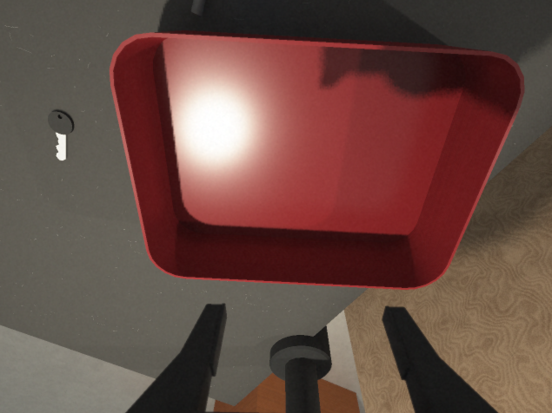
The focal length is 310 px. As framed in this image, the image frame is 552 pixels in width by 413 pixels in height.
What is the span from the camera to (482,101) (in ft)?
0.768

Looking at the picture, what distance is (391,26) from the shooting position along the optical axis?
0.240 metres

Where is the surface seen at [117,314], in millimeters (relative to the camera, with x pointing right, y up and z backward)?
(-217, -149, -421)

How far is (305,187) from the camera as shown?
0.311 m

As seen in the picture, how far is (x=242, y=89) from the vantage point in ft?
0.864

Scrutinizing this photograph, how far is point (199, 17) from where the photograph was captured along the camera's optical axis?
0.239 metres

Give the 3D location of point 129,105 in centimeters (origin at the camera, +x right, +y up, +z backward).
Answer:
(-10.5, 7.3, -22.1)

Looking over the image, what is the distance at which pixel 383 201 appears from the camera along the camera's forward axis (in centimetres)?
31.7

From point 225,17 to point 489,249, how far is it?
672 mm

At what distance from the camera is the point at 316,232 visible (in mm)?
339

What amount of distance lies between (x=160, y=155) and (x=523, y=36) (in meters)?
0.318

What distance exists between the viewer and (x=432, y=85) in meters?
0.258

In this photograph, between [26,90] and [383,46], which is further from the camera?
[26,90]

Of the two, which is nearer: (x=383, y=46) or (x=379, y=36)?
(x=383, y=46)

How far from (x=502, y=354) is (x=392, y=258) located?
0.391 m

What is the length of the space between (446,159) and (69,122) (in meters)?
0.347

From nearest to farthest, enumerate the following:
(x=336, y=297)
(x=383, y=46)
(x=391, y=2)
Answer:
(x=383, y=46)
(x=391, y=2)
(x=336, y=297)
